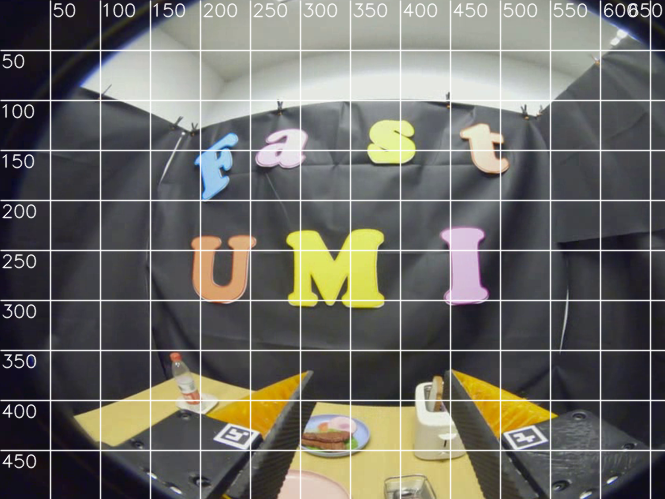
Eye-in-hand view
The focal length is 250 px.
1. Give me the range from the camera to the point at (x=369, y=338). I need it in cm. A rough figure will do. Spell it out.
eighty centimetres
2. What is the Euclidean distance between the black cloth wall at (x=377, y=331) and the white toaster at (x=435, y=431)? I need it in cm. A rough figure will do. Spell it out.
forty-eight centimetres
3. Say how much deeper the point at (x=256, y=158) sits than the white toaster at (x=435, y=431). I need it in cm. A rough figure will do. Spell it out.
seventy-one centimetres
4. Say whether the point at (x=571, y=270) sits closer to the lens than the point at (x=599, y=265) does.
no
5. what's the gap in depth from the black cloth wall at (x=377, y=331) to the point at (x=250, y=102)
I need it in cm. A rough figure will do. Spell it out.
thirty-six centimetres
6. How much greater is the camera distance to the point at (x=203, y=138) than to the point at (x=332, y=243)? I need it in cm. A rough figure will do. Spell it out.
twenty-four centimetres
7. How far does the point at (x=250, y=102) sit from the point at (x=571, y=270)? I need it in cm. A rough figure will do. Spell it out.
one hundred eighty-two centimetres
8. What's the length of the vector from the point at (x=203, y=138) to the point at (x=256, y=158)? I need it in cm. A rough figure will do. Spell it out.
forty-seven centimetres
